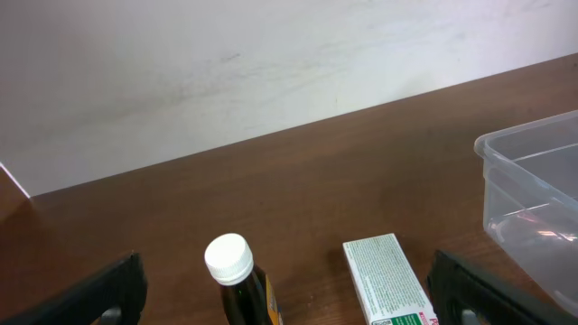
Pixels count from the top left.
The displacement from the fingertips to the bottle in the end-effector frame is 0.025 m left, 0.090 m down and 0.057 m forward.
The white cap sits 0.173 m from the camera.
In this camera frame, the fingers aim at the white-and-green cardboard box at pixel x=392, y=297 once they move down.
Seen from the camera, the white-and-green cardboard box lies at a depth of 0.232 m.
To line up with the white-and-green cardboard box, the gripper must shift right.
